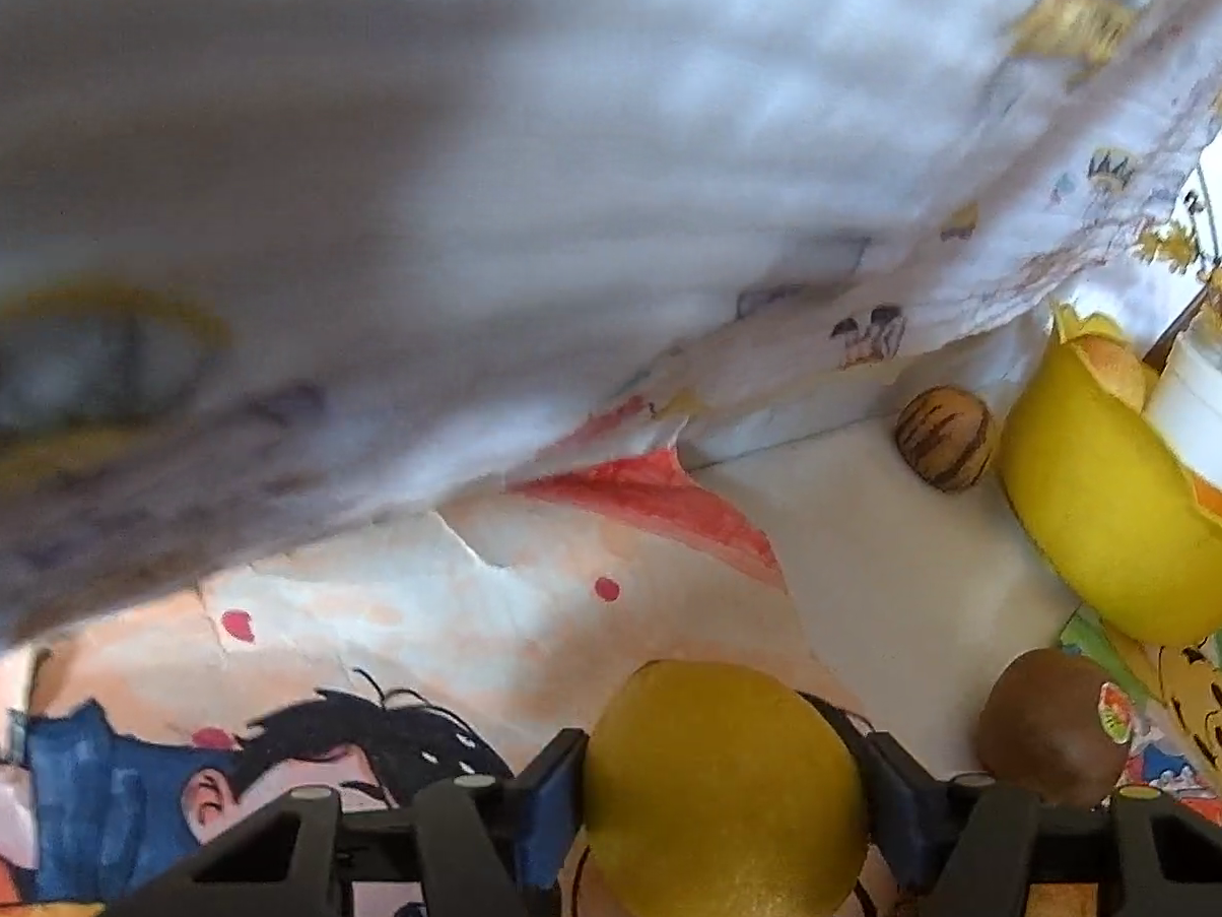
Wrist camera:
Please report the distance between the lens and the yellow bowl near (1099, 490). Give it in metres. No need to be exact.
approx. 0.32 m
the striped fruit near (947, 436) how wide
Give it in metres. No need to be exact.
approx. 0.05 m
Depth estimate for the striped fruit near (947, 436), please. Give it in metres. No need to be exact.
approx. 0.34 m
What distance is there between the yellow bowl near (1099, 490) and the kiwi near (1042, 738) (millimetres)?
approx. 150 mm
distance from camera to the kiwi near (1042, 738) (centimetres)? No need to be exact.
approx. 22 cm
